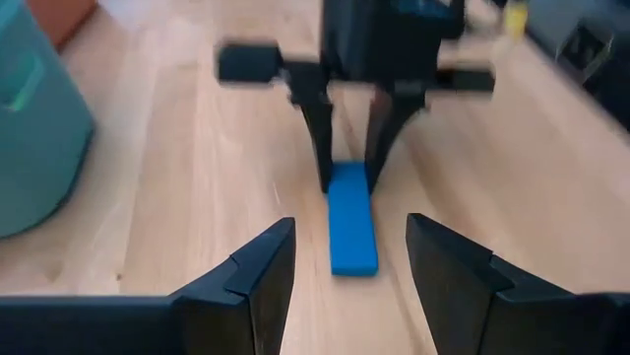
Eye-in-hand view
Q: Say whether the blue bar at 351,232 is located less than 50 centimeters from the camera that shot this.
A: Yes
